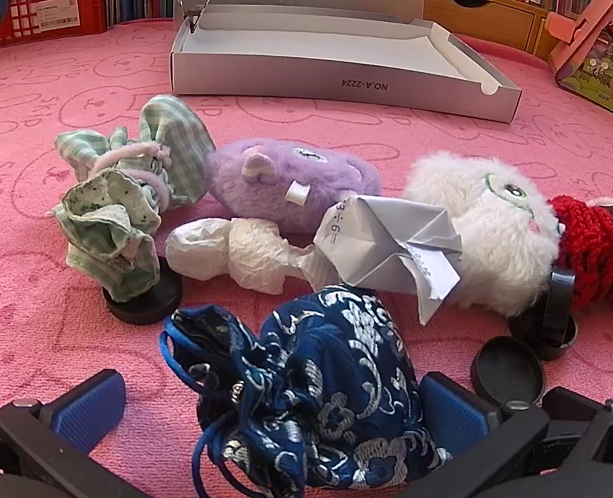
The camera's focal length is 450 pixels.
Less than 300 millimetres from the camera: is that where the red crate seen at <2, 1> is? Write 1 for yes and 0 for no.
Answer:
0
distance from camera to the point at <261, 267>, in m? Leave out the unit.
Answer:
0.169
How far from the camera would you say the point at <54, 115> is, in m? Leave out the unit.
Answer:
0.295
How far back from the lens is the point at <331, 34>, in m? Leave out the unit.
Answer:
0.498
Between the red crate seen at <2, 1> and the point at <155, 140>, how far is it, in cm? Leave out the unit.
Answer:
49.6
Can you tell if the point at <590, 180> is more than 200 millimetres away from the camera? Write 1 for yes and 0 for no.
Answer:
1
